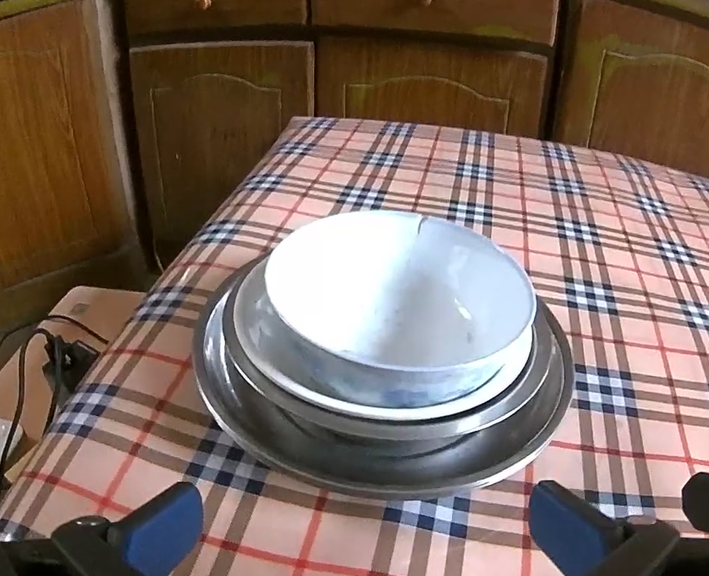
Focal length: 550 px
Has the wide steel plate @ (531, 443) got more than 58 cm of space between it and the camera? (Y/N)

N

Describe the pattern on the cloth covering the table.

Plaid checks

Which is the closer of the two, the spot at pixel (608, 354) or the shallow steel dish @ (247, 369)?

the shallow steel dish @ (247, 369)

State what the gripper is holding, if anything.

The gripper is not holding anything.

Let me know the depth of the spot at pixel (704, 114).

68.3 cm

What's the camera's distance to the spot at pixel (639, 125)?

73.1 cm

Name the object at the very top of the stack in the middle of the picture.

It is a white bowl.

